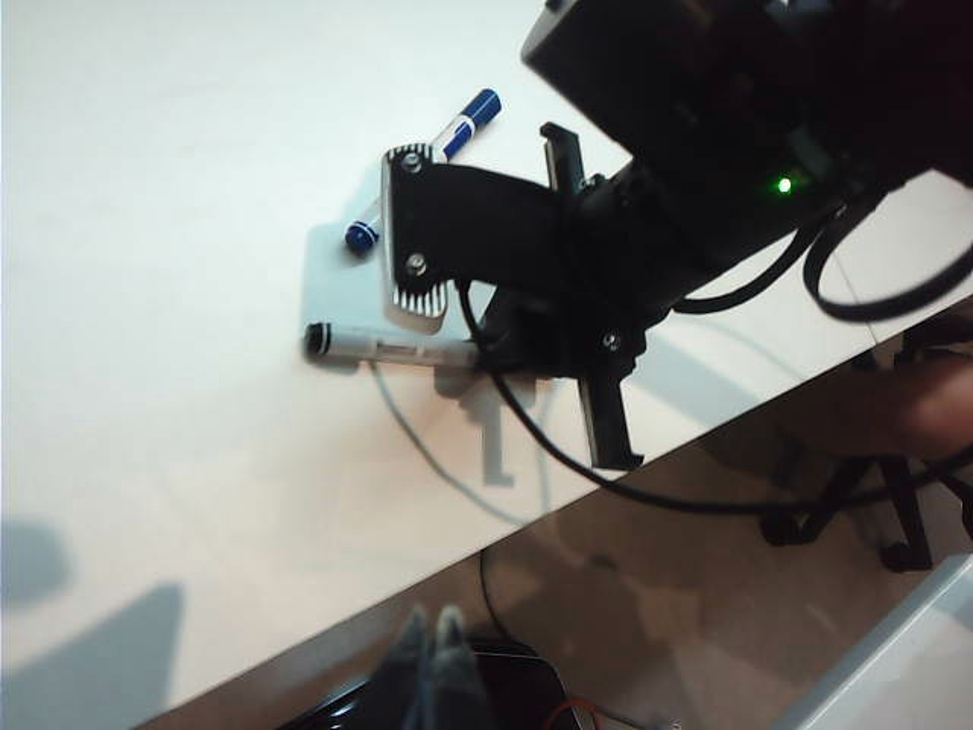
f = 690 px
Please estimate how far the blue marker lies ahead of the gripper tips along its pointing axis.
0.276m

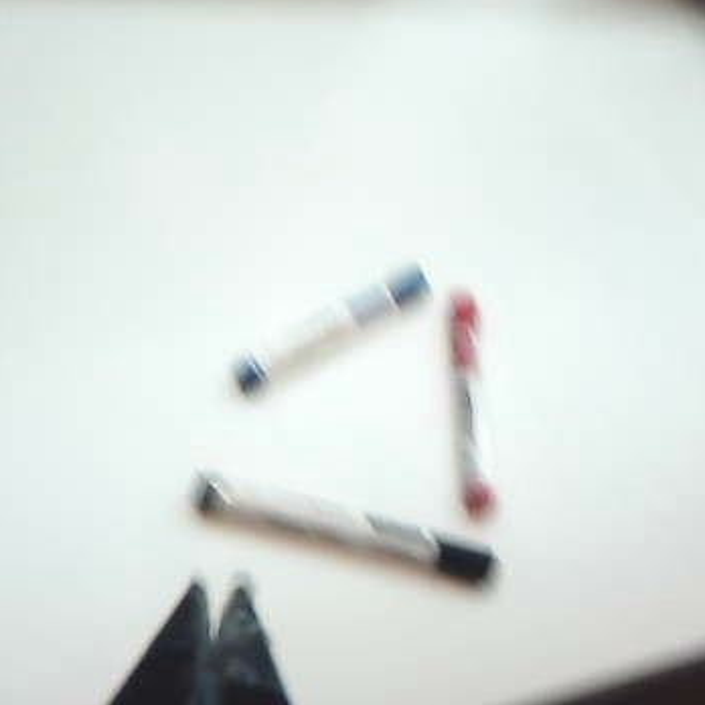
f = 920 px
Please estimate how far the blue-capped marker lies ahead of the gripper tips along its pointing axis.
0.364m

